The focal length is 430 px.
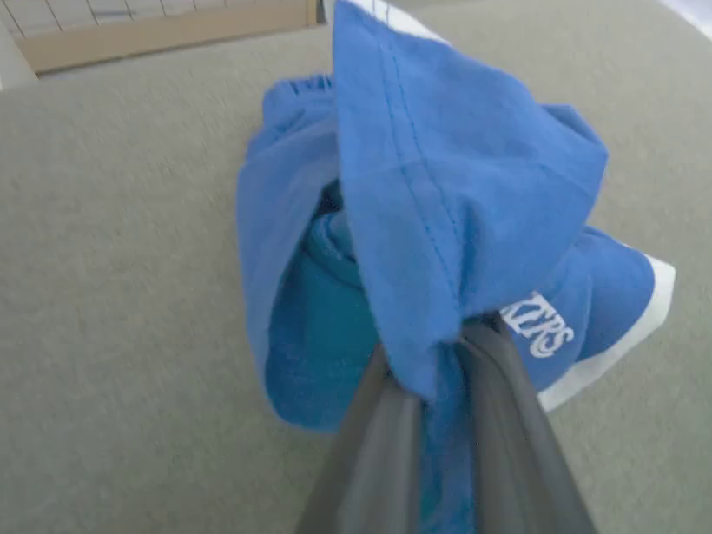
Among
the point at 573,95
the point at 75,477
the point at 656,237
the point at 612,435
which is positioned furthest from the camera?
the point at 573,95

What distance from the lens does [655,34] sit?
1.156 ft

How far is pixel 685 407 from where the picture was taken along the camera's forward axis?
0.207 metres

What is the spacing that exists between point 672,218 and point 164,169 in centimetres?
30.5

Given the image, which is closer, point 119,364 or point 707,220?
point 119,364

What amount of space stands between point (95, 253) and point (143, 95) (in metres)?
0.097

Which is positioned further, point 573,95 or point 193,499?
point 573,95

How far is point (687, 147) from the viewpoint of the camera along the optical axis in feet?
0.929

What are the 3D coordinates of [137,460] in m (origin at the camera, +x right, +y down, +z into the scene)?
(-0.079, 0.070, 0.171)

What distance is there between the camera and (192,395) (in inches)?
7.12

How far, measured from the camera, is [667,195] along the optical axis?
258 millimetres

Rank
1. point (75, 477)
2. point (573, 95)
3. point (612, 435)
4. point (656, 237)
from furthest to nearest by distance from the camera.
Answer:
point (573, 95) > point (656, 237) > point (612, 435) > point (75, 477)

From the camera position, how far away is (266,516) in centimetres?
16.8

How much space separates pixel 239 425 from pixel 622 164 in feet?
0.906

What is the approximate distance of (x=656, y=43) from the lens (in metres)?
0.345

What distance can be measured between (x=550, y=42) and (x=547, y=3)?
0.067 m

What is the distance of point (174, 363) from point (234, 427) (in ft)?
0.116

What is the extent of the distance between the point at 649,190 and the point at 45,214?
0.340 metres

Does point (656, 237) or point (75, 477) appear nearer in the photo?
point (75, 477)

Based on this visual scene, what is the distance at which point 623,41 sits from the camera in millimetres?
335

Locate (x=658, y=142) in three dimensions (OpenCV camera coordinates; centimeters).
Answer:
(22.5, -9.3, 27.9)

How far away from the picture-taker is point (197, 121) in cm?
23.6

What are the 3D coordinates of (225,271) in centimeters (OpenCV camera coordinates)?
(-5.8, 0.1, 20.2)
